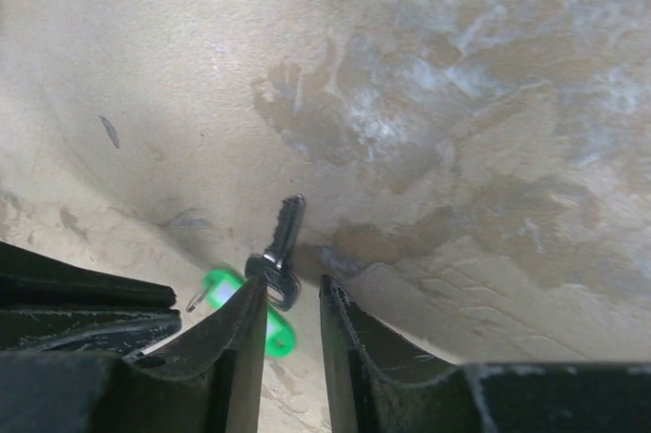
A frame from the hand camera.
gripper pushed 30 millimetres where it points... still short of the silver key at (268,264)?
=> no
